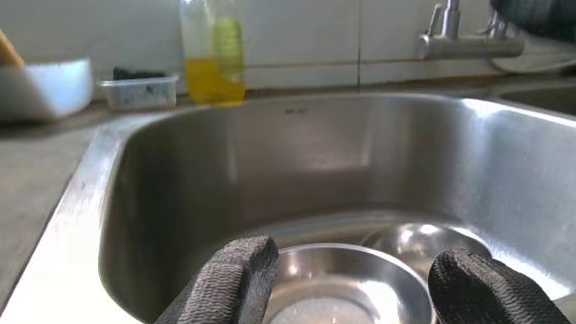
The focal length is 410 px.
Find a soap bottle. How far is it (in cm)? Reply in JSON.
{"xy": [213, 43], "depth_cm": 48.5}
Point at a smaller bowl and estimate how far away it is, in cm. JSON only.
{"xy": [340, 296], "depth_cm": 41.2}
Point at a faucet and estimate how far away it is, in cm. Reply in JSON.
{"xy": [446, 45], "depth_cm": 54.6}
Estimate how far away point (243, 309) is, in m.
0.071
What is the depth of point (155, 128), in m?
0.438
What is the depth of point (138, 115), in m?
0.456
